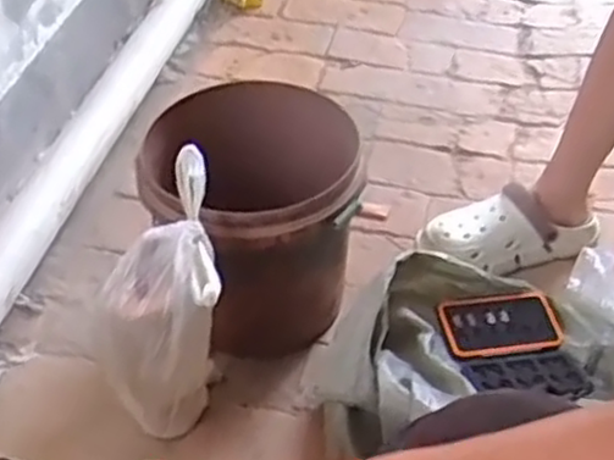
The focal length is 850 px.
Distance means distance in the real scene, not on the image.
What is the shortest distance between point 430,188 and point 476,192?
0.074 m

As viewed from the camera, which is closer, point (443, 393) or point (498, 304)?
point (443, 393)

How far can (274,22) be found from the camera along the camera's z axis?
1.691m

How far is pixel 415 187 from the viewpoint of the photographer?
1361mm

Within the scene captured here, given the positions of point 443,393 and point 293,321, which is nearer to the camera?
point 443,393

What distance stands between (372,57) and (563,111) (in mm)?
367

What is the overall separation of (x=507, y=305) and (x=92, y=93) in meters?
0.800

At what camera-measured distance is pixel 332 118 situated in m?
1.091

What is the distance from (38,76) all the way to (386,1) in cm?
79.6

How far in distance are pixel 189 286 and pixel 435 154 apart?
69.1 centimetres

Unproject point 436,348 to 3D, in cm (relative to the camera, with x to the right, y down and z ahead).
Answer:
(12.9, 11.8, 84.0)

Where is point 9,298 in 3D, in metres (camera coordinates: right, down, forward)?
(-0.379, 0.088, 1.109)

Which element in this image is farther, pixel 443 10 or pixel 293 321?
pixel 443 10

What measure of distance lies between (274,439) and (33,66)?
638mm

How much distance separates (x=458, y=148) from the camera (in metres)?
1.449

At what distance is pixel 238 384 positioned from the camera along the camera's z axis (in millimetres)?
1082

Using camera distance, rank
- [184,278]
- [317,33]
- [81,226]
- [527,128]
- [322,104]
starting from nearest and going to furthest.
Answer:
1. [184,278]
2. [322,104]
3. [81,226]
4. [527,128]
5. [317,33]

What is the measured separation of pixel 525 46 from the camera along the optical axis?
172.4 centimetres

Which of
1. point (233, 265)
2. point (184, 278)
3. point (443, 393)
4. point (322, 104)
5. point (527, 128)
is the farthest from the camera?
point (527, 128)

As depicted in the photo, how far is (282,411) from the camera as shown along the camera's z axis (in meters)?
1.023

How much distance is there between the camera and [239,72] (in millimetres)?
1590

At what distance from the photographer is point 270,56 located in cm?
161.8

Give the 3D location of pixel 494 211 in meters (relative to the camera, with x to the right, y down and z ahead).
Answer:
(0.259, -0.025, 1.167)
